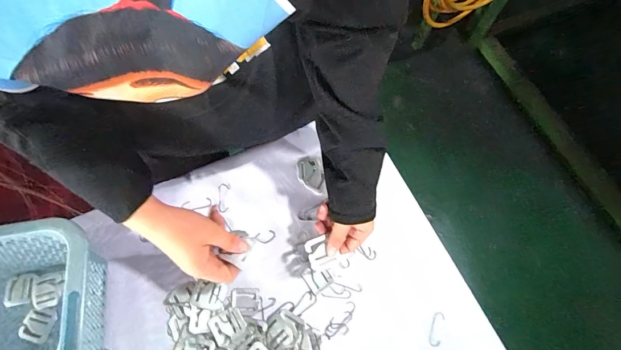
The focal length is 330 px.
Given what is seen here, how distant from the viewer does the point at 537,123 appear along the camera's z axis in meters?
1.323

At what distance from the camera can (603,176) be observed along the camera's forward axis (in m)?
1.247

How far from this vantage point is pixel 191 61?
0.651 feet

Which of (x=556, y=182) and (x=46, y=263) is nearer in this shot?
(x=46, y=263)

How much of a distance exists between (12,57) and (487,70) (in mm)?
1564

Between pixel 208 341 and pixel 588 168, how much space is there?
4.924 ft

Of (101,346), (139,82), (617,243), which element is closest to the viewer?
(139,82)

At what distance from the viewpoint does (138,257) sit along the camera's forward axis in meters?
0.468

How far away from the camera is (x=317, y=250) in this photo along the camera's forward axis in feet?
1.337

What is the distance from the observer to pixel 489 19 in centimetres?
136.8

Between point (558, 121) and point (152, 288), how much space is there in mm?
1510

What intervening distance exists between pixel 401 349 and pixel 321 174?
0.264 meters

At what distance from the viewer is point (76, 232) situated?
14.28 inches

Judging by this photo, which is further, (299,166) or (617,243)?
(617,243)

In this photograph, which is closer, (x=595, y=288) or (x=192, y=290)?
(x=192, y=290)

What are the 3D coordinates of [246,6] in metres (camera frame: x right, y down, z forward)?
(-0.032, -0.085, 0.165)

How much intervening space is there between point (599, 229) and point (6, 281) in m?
1.718

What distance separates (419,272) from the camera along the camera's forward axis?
18.40 inches

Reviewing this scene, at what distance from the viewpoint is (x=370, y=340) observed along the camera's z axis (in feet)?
1.438

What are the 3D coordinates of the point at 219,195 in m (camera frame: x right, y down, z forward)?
(-0.139, 0.031, 0.500)

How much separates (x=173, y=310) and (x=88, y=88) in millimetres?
343

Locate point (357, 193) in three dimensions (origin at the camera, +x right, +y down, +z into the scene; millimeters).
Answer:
(55, 22, 380)

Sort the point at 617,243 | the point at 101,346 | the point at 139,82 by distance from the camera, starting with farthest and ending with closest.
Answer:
the point at 617,243 > the point at 101,346 > the point at 139,82
